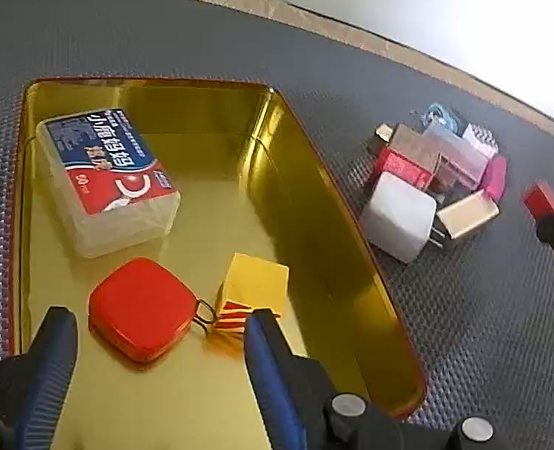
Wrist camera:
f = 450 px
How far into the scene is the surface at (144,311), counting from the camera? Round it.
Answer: Close to 21 centimeters.
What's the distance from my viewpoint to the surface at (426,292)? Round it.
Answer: The depth is 29 centimeters.
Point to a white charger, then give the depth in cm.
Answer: (398,216), 30 centimeters
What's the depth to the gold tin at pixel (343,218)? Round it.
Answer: It's 25 centimeters away.
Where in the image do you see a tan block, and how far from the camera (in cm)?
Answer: (468,214), 34 centimeters
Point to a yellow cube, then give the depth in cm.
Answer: (252,292), 22 centimeters
